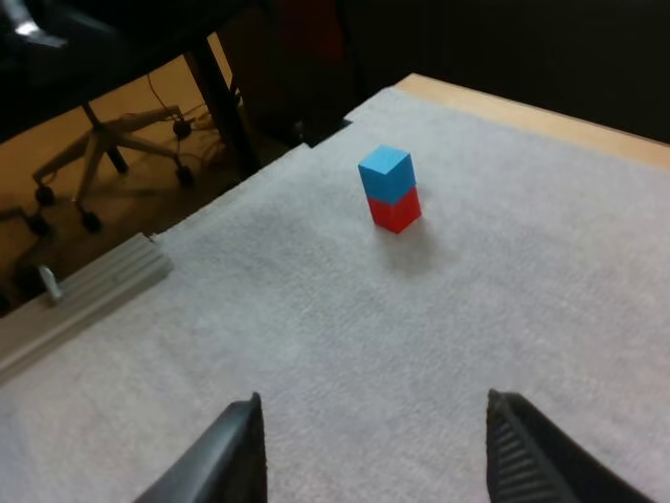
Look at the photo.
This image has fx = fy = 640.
pixel (66,167) depth estimate: 2869 mm
pixel (45,220) depth: 2549 mm
distant one of pixel (17,191), pixel (5,327): pixel (17,191)
camera-nearest of pixel (601,268) and pixel (26,328): pixel (601,268)
distance between pixel (45,220) and pixel (185,277): 2108 mm
pixel (17,191) to pixel (601,268) dist: 2740 mm
pixel (185,277) z-depth: 705 mm
